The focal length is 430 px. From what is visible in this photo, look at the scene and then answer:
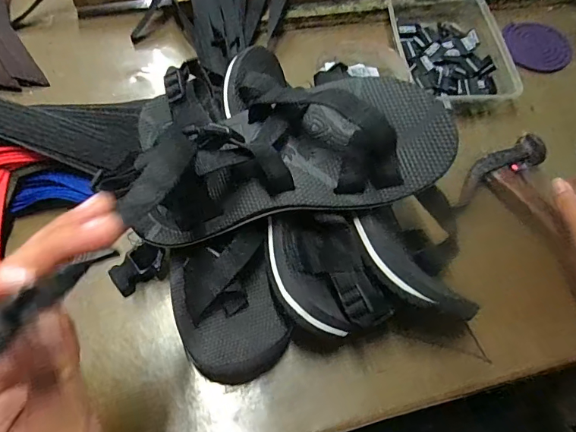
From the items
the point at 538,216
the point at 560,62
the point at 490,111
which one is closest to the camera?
the point at 538,216

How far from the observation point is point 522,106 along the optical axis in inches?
20.24

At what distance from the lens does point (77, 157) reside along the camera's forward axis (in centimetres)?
36.8

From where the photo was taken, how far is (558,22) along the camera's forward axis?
0.587 m

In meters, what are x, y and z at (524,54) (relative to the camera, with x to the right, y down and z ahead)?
(0.295, -0.204, 0.561)

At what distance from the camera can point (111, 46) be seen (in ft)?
1.604

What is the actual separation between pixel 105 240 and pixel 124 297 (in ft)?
0.752

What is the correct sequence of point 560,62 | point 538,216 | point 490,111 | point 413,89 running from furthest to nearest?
point 560,62 → point 490,111 → point 538,216 → point 413,89

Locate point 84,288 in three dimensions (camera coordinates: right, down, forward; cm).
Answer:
(-17.1, 6.0, 34.7)

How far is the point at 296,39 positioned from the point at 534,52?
0.990 feet

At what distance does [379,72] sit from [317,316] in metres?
0.316

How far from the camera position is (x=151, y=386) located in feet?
1.086

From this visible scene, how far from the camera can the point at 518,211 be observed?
429 millimetres

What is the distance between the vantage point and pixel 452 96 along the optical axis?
1.618ft

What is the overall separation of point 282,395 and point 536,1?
60.2cm

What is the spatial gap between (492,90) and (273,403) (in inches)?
15.89

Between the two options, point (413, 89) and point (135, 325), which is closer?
point (413, 89)

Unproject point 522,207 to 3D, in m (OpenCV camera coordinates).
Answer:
(0.223, -0.008, 0.428)

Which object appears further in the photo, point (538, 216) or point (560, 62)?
point (560, 62)

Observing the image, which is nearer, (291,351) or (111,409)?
(111,409)

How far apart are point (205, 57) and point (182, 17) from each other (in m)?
0.060

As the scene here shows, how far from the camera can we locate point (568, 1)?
593mm

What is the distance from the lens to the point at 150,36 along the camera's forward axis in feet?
1.649
